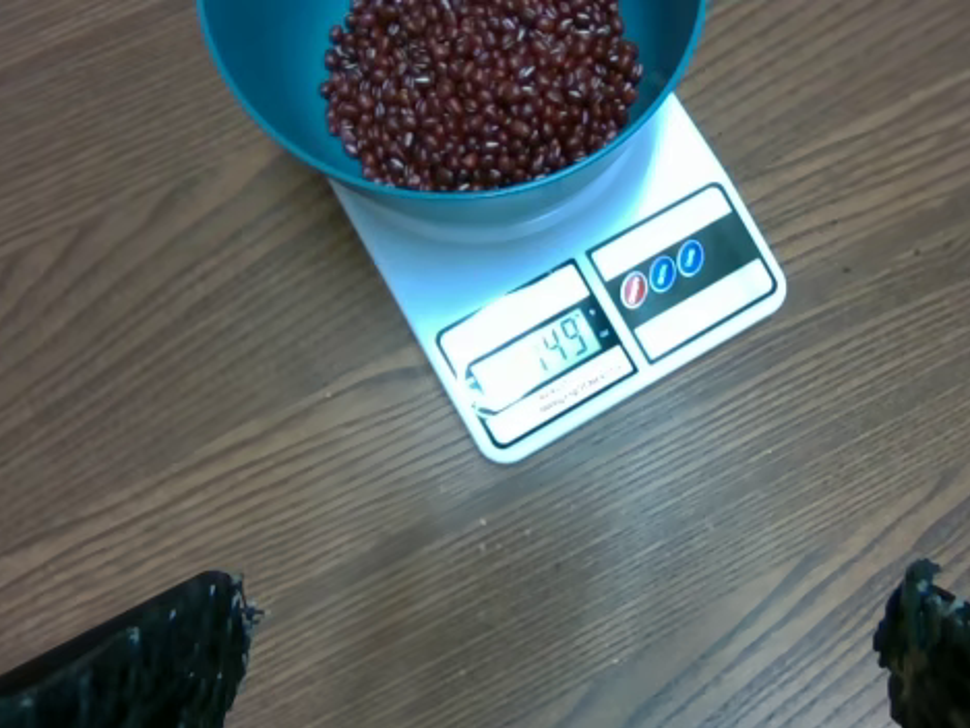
Prompt: How far should you strafe to line up with the display near column 553, row 348?
Response: 0.9 centimetres to the left

Prompt: In which lateral direction, left or right, does the bowl near column 263, row 94 sit relative to the gripper?
(1) right
(2) left
Response: 2

Prompt: In the wrist cam view, is the bowl near column 263, row 94 up or down from where the gripper points, and by how much?
(1) 5.8 centimetres up
(2) 5.8 centimetres down
Response: 1

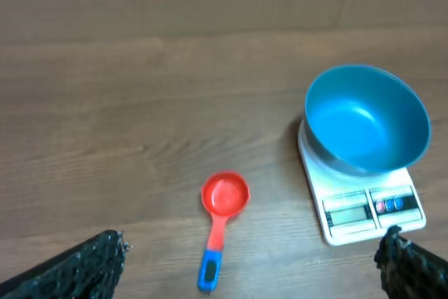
Prompt: How far should you strafe to line up with the red scoop near column 225, row 195?
(1) 4.3 centimetres to the left
(2) 4.3 centimetres to the right
Response: 1

